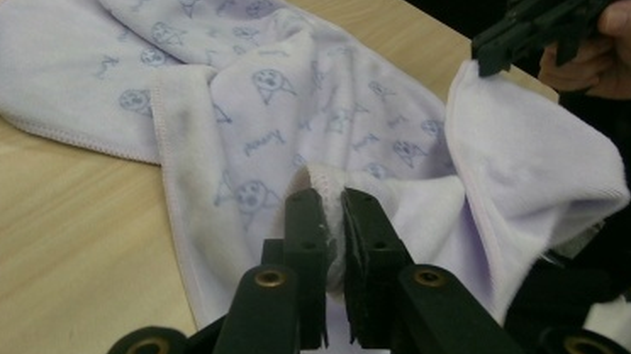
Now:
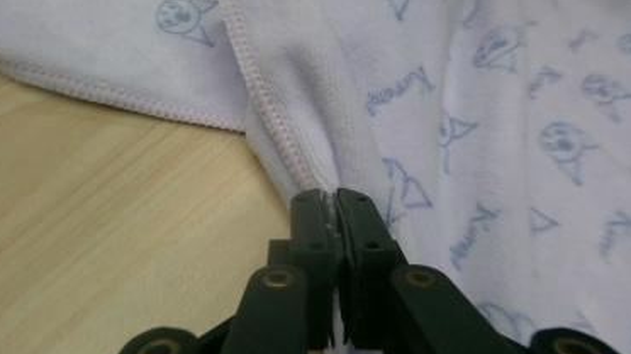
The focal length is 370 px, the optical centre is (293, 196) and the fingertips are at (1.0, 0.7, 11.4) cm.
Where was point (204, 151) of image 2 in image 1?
[136, 179]
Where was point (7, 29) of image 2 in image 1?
[24, 101]
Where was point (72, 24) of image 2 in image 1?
[64, 102]
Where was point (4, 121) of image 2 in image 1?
[15, 155]
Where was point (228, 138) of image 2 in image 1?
[153, 170]
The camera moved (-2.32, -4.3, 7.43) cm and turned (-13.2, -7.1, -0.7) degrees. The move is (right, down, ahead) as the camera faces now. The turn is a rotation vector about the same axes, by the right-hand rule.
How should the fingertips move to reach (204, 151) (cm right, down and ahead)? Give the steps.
Same point in image 1: (136, 179)
Lens distortion: small
Without the rotation = (136, 179) rotated by (13.2, 7.1, 0.7) degrees = (184, 92)
Shift in y = 92 - 151 = -59 px
Pixels from centre = 92 - 196 = -104 px
Depth = (focal length × move down - pixels from centre × move ahead) / shift = (370 × (-4.3) - (-104) × 7.43) / (-59) = (-1591 - (-772.72)) / (-59) = -818.28 / (-59) = 13.9 cm
Right of the camera = (x - centre x) × depth / focal length = (204 - 293) × 13.9 / 370 = -3.3 cm
Down from the camera = (y - centre y) × depth / focal length = (151 - 196) × 13.9 / 370 = -1.7 cm
From the fingertips = (right, down, depth) - fingertips = (-3.3, -1.7, 13.9) - (1.0, 0.7, 11.4) = (-4.3, -2.4, 2.5) cm
Between the fingers? no
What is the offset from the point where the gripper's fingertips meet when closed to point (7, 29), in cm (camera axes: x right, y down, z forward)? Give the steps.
Same point in image 1: (24, 101)
Lens distortion: small
Without the rotation = (24, 101) rotated by (13.2, 7.1, 0.7) degrees = (71, 12)
Shift in x = 71 - 7 = 64 px
Pixels from centre = 71 - 293 = -222 px
Depth = (focal length × move right - pixels from centre × move ahead) / shift = (370 × (-2.32) - (-222) × 7.43) / 64 = (-858.4 - (-1649.46)) / 64 = 791.06 / 64 = 12.4 cm
Right of the camera ≈ -9.7 cm
Down from the camera ≈ -5.7 cm
From the fingertips = (right, down, depth) - fingertips = (-9.7, -5.7, 12.4) - (1.0, 0.7, 11.4) = (-10.7, -6.4, 1.0) cm
Between the fingers? no
